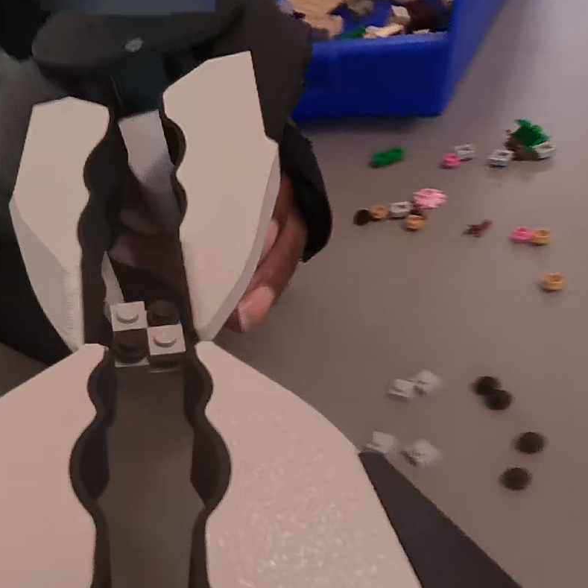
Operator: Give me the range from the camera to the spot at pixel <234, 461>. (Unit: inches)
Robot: 3.6 in.
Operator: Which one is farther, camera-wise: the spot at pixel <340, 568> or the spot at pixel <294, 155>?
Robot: The spot at pixel <294, 155>.
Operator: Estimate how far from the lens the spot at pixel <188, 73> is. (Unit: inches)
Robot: 7.3 in.
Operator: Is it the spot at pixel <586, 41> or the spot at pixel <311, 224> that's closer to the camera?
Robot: The spot at pixel <311, 224>.
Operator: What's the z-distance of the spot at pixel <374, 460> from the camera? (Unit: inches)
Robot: 3.8 in.
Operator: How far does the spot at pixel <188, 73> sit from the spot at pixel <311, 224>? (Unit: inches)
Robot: 3.0 in.
